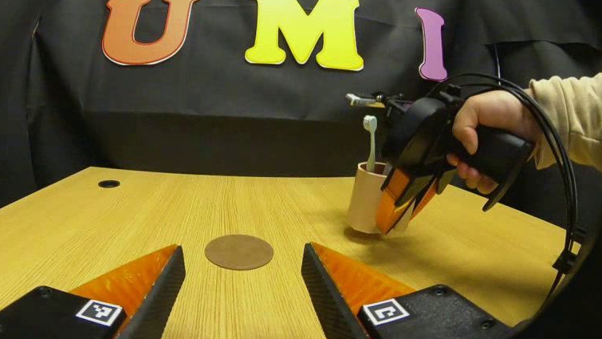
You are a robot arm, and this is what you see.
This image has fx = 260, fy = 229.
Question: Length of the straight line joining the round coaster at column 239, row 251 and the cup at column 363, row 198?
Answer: That's roughly 18.4 centimeters.

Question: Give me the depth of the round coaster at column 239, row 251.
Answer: Looks like 30.8 centimeters.

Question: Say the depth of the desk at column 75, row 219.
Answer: I'd estimate 27.4 centimeters.

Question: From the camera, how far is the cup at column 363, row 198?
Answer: Depth: 34.7 centimeters.

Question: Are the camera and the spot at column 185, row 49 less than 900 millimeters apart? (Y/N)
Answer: Y

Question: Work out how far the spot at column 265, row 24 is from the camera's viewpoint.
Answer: I'd say 58.1 centimeters.

